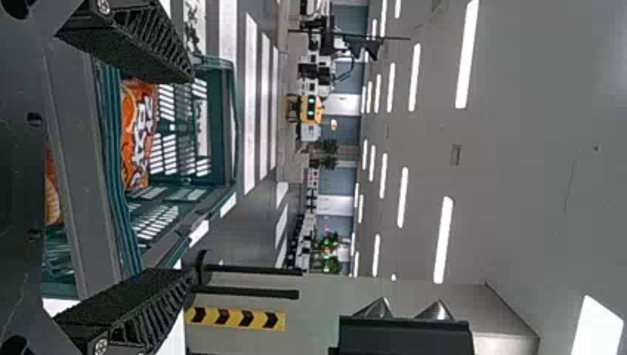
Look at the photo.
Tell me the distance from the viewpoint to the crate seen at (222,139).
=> I'd say 50 centimeters.
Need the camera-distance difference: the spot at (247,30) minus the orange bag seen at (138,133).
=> About 347 centimeters further away.
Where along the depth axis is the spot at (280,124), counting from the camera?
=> About 650 centimeters from the camera.
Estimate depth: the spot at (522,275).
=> It's about 259 centimeters away.
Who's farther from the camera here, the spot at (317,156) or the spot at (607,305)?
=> It's the spot at (317,156).
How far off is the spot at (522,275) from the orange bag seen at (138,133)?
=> Roughly 304 centimeters.
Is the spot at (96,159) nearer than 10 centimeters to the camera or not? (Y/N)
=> N
